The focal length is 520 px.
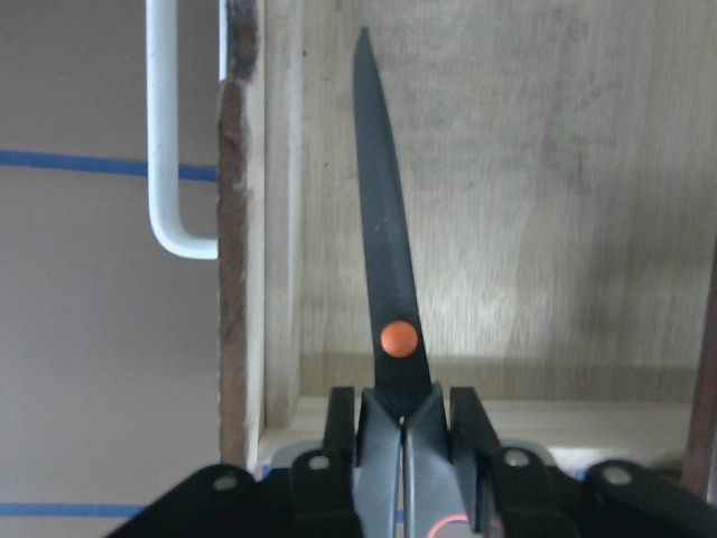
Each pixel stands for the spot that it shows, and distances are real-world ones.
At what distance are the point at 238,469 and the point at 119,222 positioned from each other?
276 mm

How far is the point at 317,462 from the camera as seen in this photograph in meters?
0.114

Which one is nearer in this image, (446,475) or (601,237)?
(446,475)

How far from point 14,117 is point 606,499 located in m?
0.381

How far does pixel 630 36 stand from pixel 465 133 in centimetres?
8.3

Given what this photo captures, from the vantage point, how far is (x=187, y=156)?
0.341 meters

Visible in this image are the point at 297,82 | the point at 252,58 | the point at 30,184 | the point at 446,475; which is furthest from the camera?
the point at 30,184

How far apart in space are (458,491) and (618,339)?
0.136m

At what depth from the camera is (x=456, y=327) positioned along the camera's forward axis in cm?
23.5

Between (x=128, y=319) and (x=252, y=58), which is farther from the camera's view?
(x=128, y=319)

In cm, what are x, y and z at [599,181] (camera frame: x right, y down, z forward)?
(10.5, -3.9, 23.1)

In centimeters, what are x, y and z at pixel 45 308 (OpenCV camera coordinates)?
(-20.9, 2.7, 34.1)

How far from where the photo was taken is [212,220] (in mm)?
346

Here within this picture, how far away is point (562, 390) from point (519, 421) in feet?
0.100

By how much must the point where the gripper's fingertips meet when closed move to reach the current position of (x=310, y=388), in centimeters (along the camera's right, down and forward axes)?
(-3.6, -0.4, 7.5)

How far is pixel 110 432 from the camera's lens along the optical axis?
0.351 m

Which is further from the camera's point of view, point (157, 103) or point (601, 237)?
point (601, 237)

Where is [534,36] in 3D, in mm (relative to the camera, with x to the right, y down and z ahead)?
(74, -100, 225)

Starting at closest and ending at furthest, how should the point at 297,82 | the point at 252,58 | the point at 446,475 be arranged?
the point at 446,475 < the point at 252,58 < the point at 297,82

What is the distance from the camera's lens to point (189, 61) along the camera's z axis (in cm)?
33.7

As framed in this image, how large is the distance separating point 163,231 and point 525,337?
163mm

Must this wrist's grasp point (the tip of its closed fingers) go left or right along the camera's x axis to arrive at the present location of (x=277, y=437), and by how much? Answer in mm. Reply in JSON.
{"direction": "left", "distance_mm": 46}

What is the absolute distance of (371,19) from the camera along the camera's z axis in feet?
0.737

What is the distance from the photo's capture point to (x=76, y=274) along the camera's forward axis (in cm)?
34.1

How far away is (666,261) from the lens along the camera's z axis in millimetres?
238

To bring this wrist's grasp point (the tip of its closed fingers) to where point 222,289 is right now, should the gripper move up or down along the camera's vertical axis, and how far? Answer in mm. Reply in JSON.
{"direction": "up", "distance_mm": 51}

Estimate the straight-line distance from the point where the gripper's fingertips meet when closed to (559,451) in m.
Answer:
0.085
